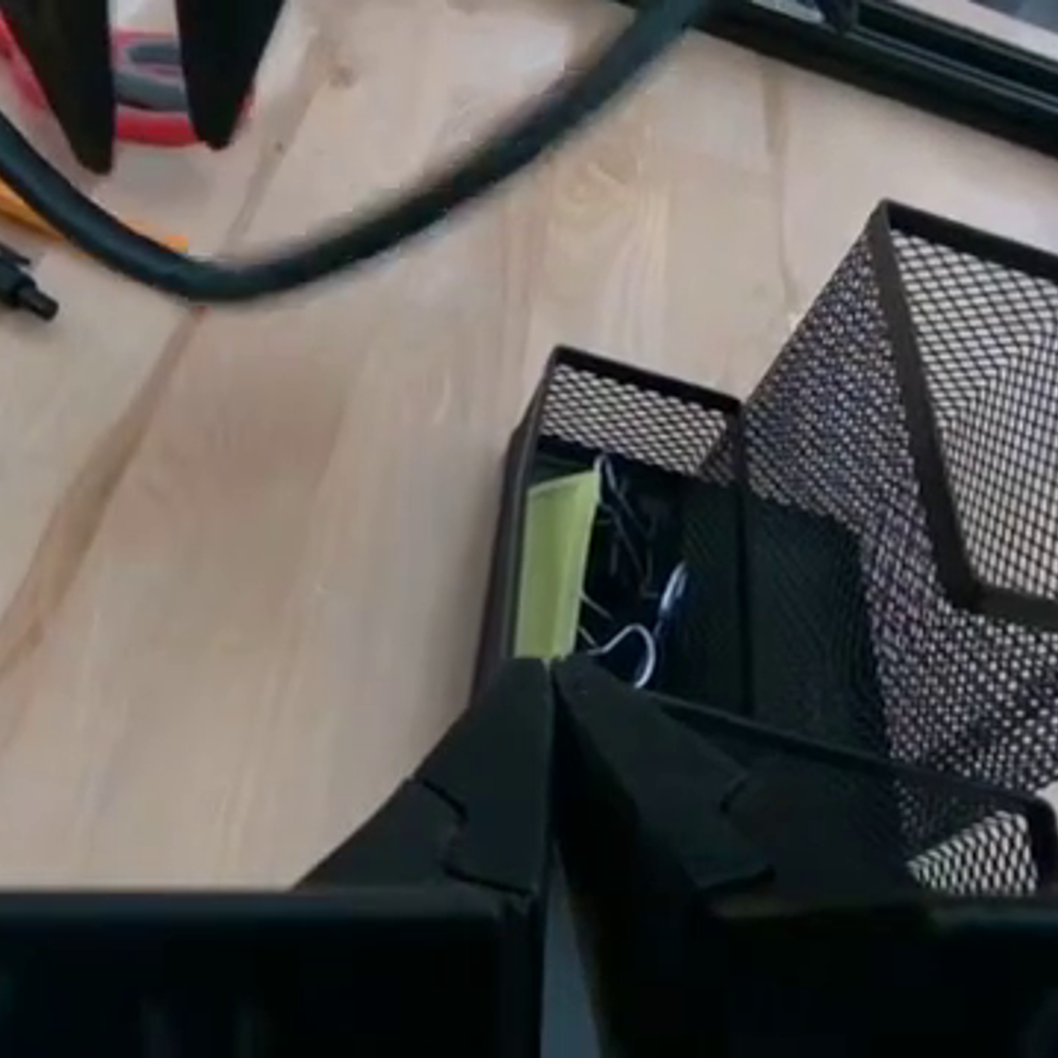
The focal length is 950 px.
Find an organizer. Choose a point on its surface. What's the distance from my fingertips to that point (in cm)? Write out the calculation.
Where the fingertips would meet: pixel (545, 696), depth ≈ 10.9 cm
Organizer: pixel (971, 606), depth ≈ 14.0 cm
Forward = object depth − fingertip depth = 14.0 − 10.9 = 3.1 cm
Right of the fingertips ≈ 6.6 cm
Down from the fingertips ≈ -0.8 cm
Straight-line distance = √(forward² + right² + down²) = √(3.1² + 6.6² + (-0.8)²) = 7.3 cm
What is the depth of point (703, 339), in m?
0.32
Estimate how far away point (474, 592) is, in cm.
23.5
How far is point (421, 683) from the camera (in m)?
0.22
